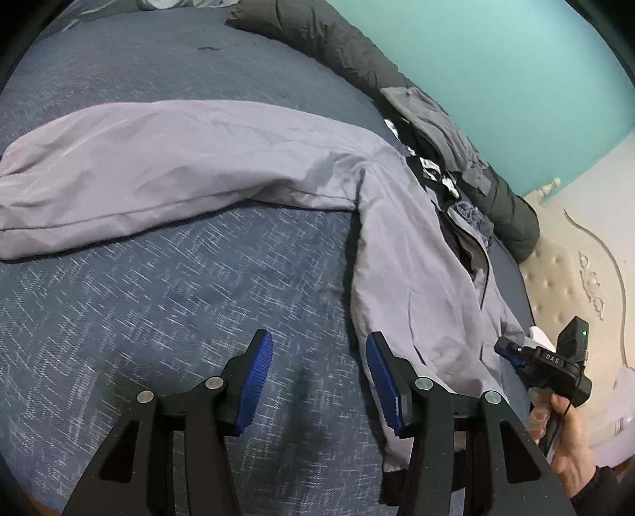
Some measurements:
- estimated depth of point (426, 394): 0.07 m
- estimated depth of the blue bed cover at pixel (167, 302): 0.13 m
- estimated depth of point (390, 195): 0.32 m
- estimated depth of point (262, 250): 0.20 m
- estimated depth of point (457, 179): 0.83 m
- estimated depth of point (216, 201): 0.17 m
